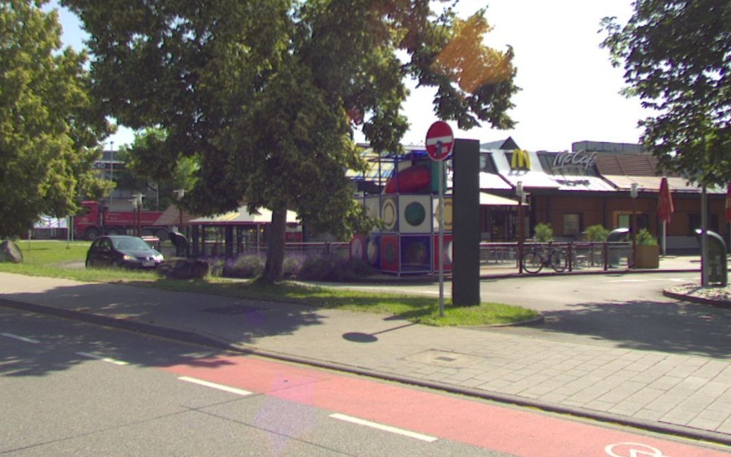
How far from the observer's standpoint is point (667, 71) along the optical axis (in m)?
14.7

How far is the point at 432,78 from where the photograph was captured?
15.0 meters

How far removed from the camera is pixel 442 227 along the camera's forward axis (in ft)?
75.1

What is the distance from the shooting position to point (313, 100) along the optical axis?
10.9 meters

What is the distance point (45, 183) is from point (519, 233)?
1723cm

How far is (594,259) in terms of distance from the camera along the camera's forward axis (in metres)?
27.7

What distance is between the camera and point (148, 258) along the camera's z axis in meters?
24.8

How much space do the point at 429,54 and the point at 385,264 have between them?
31.7 ft

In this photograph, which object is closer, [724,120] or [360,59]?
[360,59]

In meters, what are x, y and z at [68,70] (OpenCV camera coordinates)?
(-12.15, -6.30, 28.01)

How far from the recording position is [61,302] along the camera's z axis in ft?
40.6

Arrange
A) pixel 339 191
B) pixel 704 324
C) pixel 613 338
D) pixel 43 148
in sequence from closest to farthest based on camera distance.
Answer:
pixel 613 338
pixel 339 191
pixel 704 324
pixel 43 148

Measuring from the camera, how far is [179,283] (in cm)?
1564

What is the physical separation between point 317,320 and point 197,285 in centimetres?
507

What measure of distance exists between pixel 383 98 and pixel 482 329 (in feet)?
21.2

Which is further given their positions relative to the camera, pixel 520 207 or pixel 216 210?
pixel 520 207

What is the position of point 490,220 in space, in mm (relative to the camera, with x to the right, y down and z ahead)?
(6131, -433, 36388)

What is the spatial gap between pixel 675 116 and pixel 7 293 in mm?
15248

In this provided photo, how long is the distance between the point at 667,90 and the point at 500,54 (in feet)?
13.2

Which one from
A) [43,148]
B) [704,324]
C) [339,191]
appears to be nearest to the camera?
[339,191]

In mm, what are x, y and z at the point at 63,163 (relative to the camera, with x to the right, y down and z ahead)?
(-11592, -2439, 26329)

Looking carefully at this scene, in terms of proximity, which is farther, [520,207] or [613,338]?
[520,207]

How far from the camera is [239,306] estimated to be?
11657mm
